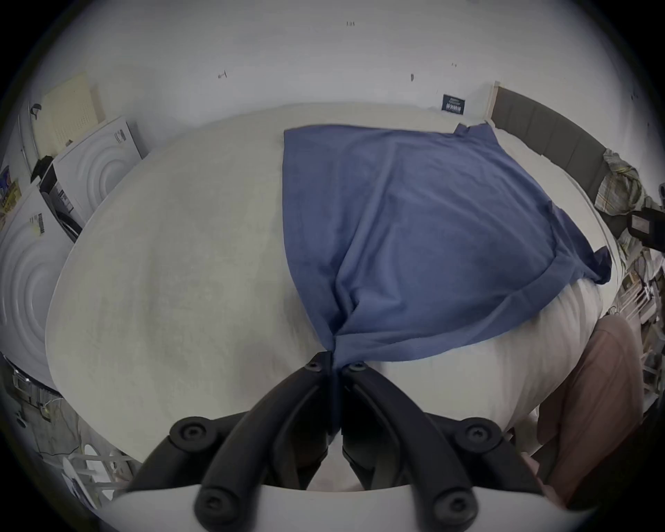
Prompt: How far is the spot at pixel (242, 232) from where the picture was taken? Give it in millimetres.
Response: 201 mm.

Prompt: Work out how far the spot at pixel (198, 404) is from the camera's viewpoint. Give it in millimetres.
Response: 106 mm.

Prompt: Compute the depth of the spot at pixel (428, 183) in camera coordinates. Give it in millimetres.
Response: 241 mm.

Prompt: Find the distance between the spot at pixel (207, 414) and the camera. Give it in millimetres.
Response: 102 mm.

